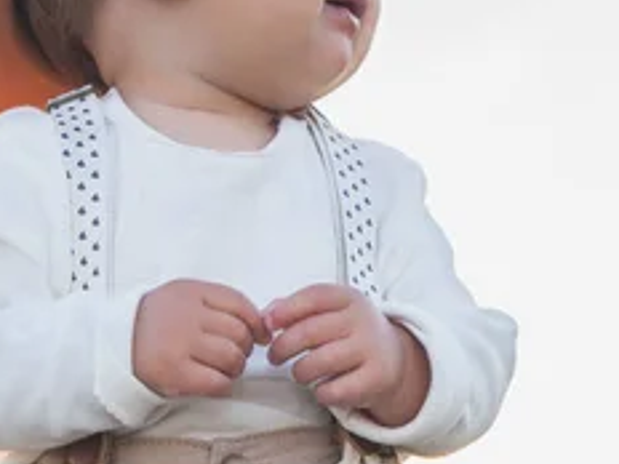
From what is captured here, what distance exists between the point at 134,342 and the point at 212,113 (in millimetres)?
516

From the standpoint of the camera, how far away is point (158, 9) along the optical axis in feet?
9.09

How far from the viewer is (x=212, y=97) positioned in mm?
2736

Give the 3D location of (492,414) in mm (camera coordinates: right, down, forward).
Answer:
(245, 245, 2631)

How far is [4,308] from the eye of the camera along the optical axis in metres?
2.46

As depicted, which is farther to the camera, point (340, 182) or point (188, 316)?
point (340, 182)

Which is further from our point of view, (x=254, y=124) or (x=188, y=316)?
(x=254, y=124)

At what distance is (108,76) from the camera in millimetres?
2844

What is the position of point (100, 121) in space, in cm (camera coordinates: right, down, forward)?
(-28, -15, 264)

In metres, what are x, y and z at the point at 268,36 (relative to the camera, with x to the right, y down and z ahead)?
(-0.06, -0.27, 2.68)

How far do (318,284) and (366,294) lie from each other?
0.18m

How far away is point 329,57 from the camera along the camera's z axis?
271cm

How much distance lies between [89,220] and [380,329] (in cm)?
41

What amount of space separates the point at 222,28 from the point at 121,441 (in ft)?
1.97

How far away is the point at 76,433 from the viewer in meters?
2.38

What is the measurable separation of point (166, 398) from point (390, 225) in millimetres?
543

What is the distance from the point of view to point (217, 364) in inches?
90.0

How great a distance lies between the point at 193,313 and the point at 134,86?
57cm

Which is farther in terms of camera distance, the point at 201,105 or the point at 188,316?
the point at 201,105

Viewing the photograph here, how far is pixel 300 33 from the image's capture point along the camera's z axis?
268cm

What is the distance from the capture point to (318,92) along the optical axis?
2.76 metres
